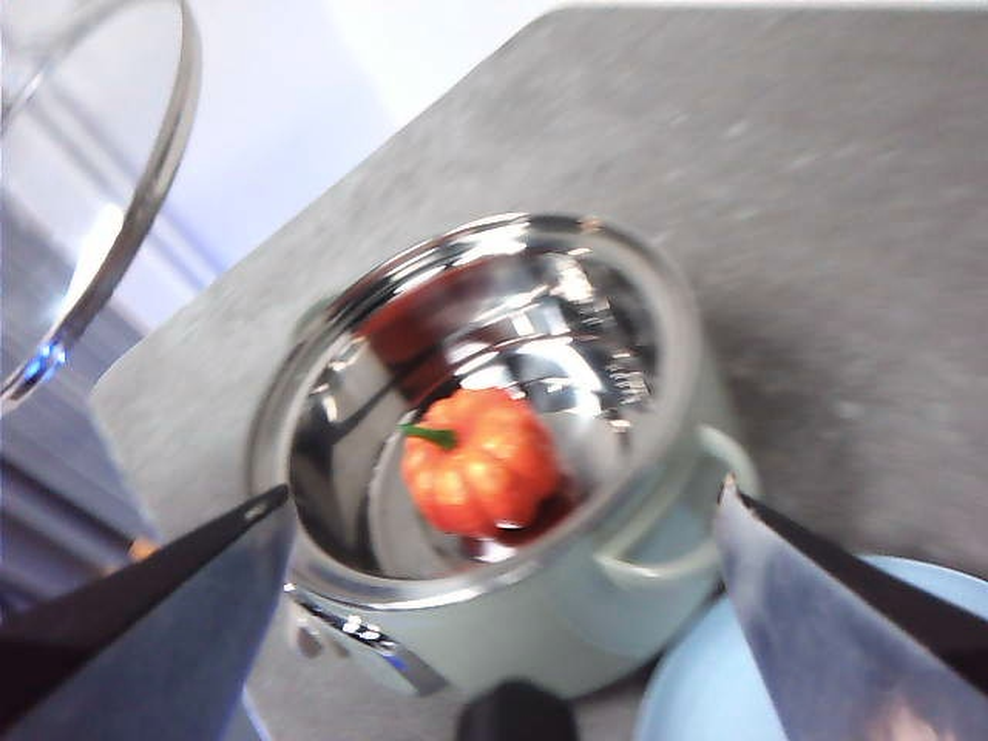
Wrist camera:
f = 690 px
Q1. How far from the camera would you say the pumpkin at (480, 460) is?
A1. 0.338 meters

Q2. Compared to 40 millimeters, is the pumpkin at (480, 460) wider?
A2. yes

